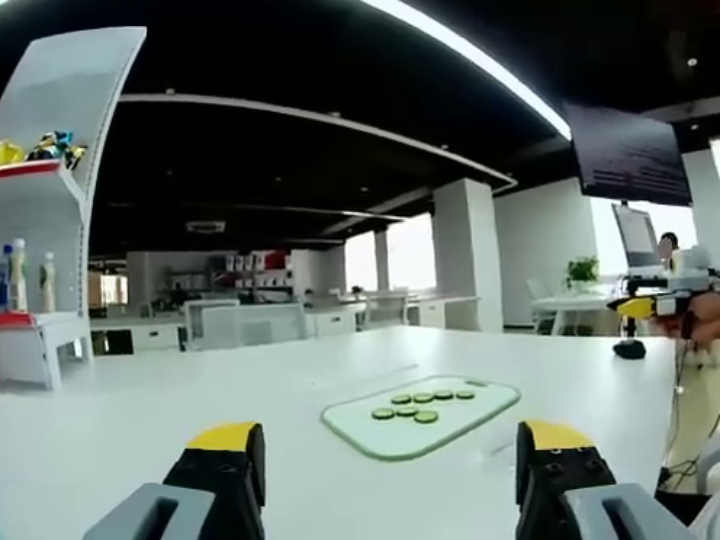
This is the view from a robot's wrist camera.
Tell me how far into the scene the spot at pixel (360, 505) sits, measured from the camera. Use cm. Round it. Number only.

21

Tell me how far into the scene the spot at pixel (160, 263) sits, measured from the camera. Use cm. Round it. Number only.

530

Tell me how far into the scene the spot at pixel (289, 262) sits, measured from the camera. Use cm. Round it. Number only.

624

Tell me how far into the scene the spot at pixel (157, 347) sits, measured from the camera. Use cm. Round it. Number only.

191

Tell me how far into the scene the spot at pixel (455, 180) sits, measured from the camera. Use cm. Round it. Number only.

471

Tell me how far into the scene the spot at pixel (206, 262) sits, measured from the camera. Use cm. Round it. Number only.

581

